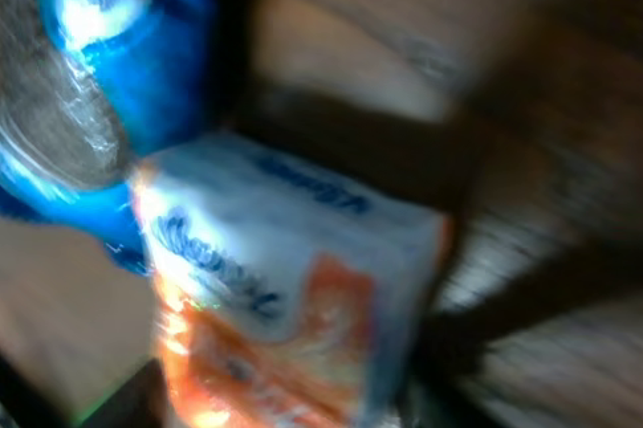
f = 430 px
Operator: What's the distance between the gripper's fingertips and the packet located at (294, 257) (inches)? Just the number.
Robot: 1.7
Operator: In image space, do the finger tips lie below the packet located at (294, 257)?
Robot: yes
